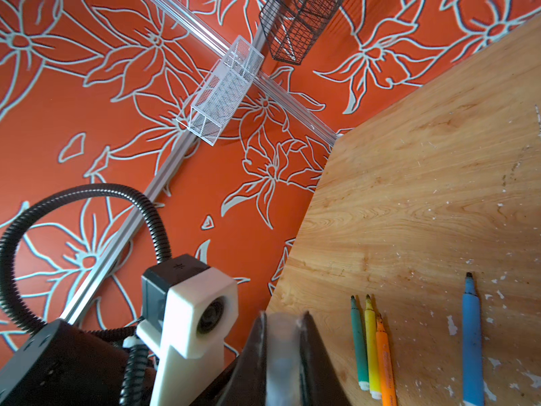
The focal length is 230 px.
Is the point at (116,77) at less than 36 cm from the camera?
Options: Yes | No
No
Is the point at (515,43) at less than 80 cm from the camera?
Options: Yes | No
Yes
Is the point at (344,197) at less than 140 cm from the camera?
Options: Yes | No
Yes
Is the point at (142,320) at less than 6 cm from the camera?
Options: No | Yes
No
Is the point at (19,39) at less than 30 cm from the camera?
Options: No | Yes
No
